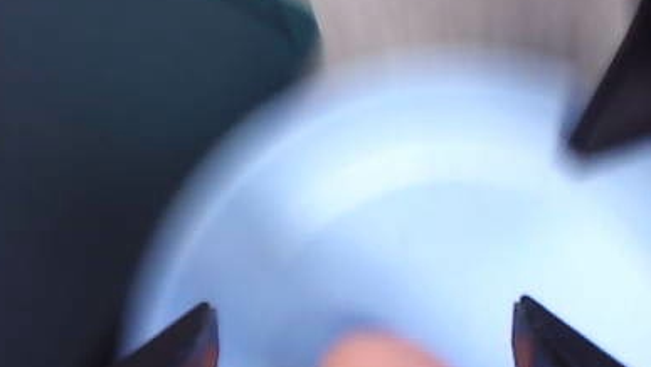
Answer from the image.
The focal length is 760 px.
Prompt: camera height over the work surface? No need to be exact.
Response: Roughly 0.27 m

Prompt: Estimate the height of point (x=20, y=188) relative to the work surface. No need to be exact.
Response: Roughly 0.00 m

